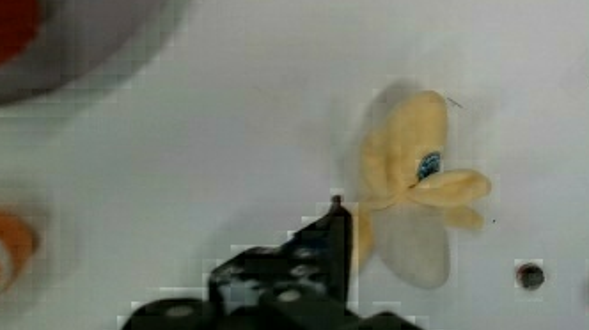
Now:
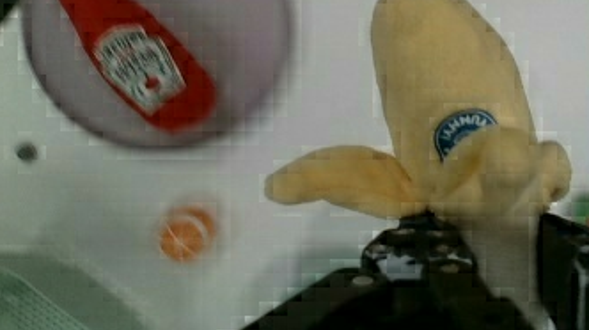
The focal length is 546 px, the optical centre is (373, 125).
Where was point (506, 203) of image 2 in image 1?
moved
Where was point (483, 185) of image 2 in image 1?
moved
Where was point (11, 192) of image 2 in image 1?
out of view
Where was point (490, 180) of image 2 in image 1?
moved
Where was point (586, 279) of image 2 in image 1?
on the gripper
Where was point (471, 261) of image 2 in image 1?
on the gripper
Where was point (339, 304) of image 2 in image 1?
on the gripper
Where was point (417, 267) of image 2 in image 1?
on the gripper
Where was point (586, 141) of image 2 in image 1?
out of view
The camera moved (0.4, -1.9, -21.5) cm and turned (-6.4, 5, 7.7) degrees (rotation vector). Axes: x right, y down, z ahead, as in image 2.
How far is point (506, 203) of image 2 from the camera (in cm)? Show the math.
Match in image 1: it moved, so can't triangulate
Depth ≈ 14.2 cm
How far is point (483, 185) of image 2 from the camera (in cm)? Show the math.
Match in image 1: it moved, so can't triangulate
Depth ≈ 14.2 cm
